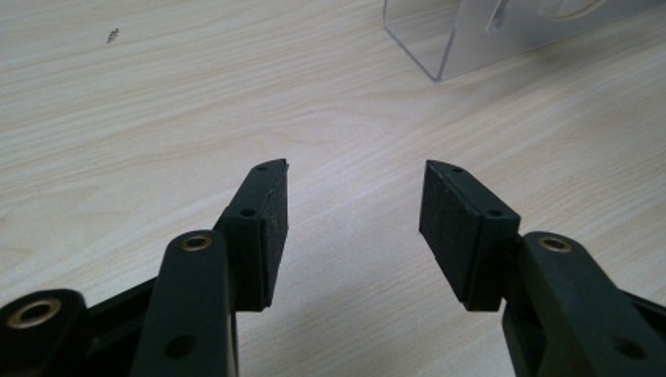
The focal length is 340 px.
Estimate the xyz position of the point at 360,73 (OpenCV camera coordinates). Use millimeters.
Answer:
(18, -70, 208)

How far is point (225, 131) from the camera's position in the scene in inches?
7.17

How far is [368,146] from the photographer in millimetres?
177

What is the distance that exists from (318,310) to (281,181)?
0.194ft

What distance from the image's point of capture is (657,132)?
0.606ft

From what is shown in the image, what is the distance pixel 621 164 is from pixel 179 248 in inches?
8.20

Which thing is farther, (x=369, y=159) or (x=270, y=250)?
(x=369, y=159)

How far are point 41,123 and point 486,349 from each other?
0.243 metres

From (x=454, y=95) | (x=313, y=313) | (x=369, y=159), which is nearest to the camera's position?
(x=313, y=313)

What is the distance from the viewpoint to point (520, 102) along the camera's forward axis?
0.196 m

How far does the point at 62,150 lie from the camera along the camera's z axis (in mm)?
174

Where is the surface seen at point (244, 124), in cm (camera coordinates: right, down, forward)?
(-4.7, -3.4, 18.5)

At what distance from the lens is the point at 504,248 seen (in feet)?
0.253

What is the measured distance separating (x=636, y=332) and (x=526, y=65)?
207 mm

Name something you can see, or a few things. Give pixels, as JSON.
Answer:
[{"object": "clear stand", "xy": [472, 30]}]

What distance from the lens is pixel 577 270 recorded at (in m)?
0.063

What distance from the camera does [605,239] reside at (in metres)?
0.150

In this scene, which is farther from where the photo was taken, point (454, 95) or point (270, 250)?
point (454, 95)
